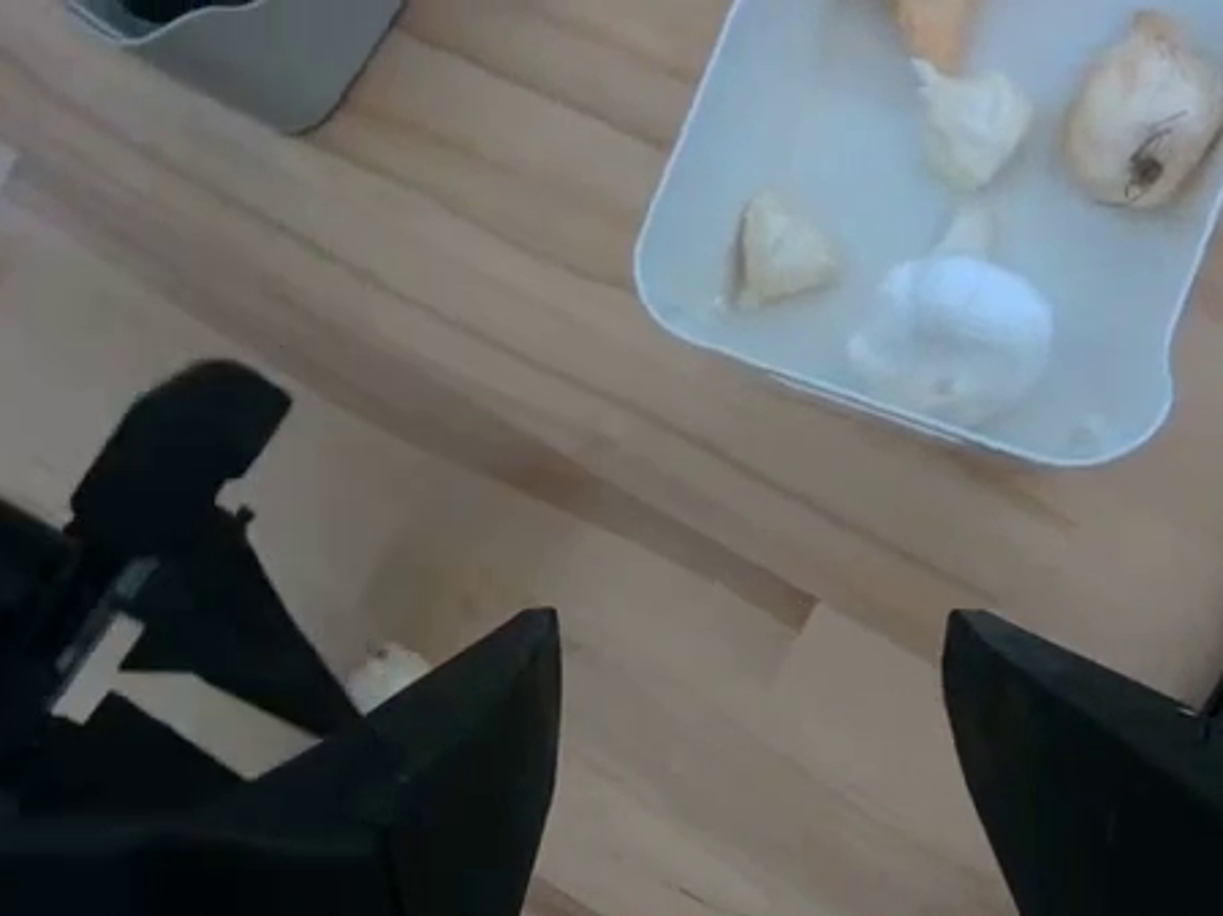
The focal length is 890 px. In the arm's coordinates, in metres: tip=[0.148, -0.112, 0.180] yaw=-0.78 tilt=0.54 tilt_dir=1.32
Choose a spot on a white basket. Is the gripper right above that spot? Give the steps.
White basket: at (727, 232)
Spot straight below the gripper: (880, 611)
Gap right in the picture ≈ -0.040 m
Gap up in the picture ≈ 0.115 m
Picture right, in the arm's axes = (cos(yaw), sin(yaw)) = (cos(-0.78), sin(-0.78)) = (0.711, -0.703)
Picture up, in the arm's axes = (-sin(yaw), cos(yaw)) = (0.703, 0.711)
Move = gap right · picture right + gap up · picture up = -0.040 · (0.711, -0.703) + 0.115 · (0.703, 0.711) = (0.052, 0.110) m
Goal = tip + move = (0.148, -0.112) + (0.052, 0.110) = (0.200, -0.002) m
Length of the move = √(0.052² + 0.110²) = 0.122 m
Lined up (within 0.02 m)? 0.122 ≥ 0.02, so no
